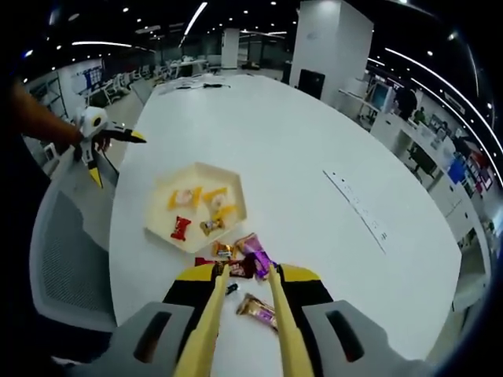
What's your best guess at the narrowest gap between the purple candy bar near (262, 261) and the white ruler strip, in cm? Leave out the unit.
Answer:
26
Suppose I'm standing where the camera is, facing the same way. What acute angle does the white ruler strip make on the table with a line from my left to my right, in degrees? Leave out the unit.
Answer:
66
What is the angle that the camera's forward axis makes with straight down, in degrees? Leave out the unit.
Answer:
43
